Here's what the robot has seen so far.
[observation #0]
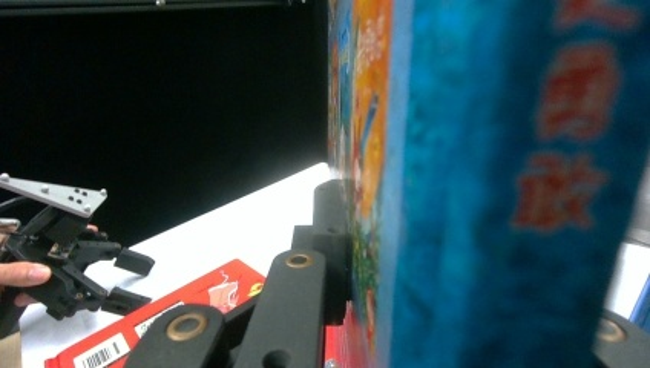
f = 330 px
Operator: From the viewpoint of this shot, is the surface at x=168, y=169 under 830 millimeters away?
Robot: no
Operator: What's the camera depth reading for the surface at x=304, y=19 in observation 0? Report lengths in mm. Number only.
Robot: 1440
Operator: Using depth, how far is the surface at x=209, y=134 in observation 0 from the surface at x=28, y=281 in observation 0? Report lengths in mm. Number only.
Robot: 1018
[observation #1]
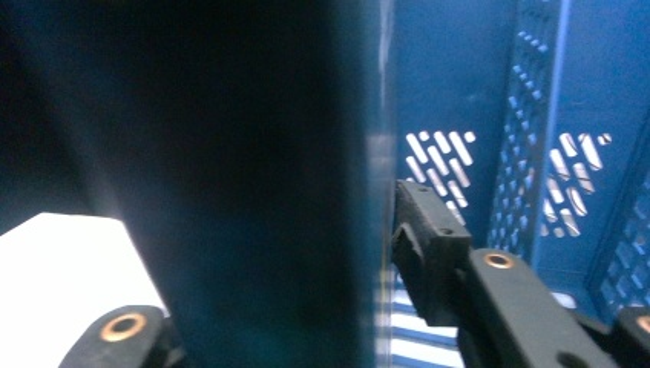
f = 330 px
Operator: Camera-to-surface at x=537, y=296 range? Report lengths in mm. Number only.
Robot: 60
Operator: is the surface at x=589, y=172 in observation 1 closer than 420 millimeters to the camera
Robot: yes
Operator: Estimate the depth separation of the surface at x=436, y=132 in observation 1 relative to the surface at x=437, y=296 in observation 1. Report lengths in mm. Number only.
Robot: 173
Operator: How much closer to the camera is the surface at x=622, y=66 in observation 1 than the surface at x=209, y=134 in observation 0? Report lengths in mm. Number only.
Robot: 1063
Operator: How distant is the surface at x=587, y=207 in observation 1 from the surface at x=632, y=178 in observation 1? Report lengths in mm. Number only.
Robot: 33
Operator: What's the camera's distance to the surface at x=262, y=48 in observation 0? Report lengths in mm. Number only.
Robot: 1342
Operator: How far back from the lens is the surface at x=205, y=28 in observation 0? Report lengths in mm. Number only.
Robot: 1178
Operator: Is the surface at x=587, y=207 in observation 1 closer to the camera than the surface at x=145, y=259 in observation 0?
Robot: yes
